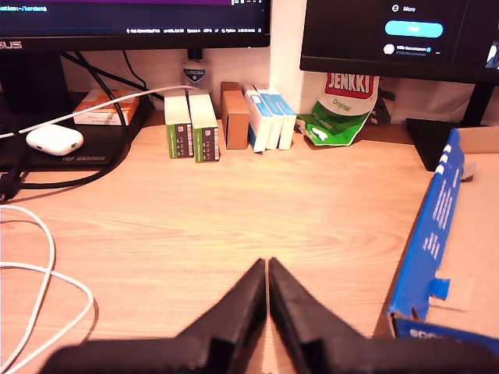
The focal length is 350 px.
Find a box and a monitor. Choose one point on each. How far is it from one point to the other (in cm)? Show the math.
Box: at (177, 117), depth ≈ 46.0 cm
Monitor: at (419, 39), depth ≈ 43.1 cm
Offset across the image ≈ 31.4 cm
Depth offset = 46.0 - 43.1 = 2.9 cm
Total distance = sqrt(offset across the image^2 + depth offset^2) = sqrt(31.4^2 + 2.9^2) = 31.5 cm
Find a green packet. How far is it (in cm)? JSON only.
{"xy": [340, 113], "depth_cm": 55.8}
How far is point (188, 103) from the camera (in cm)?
53.6
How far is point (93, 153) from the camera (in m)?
0.44
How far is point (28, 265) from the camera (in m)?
0.29
